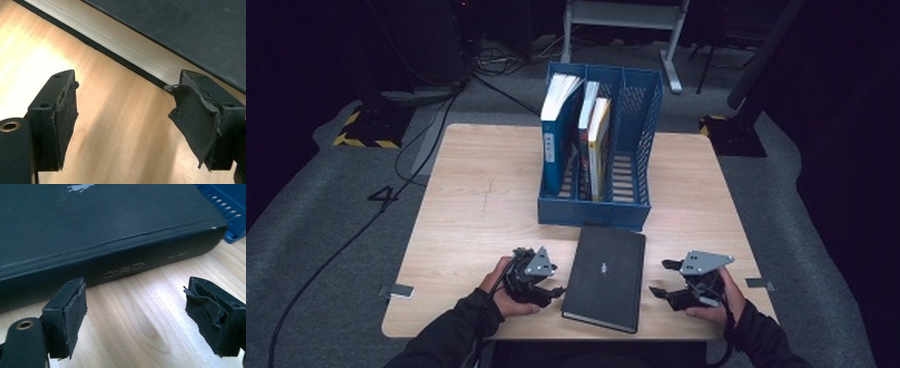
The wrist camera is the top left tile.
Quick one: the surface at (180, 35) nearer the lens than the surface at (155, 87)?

yes

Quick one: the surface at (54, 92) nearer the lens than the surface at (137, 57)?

yes

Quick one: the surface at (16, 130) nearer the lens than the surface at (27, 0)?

yes

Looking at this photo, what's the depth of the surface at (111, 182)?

The estimated depth of the surface at (111, 182) from the camera is 4.2 inches.

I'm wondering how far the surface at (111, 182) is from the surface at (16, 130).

The surface at (16, 130) and the surface at (111, 182) sit about 2.3 inches from each other.

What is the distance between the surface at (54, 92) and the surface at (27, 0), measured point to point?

The surface at (27, 0) lies at a distance from the surface at (54, 92) of about 4.1 inches.

